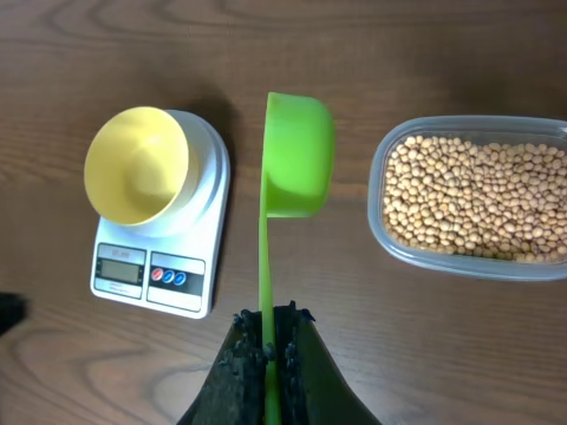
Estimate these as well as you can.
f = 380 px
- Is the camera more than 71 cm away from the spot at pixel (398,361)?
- Nope
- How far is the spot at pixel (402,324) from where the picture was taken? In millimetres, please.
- Its depth is about 360 mm.
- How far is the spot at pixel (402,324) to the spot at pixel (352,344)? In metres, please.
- It comes to 0.050 m.
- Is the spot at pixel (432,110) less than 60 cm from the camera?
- Yep
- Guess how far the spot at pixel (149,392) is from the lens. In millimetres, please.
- Depth: 410 mm.
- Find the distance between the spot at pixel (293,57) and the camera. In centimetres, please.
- The camera is 43.5 cm from the spot at pixel (293,57).
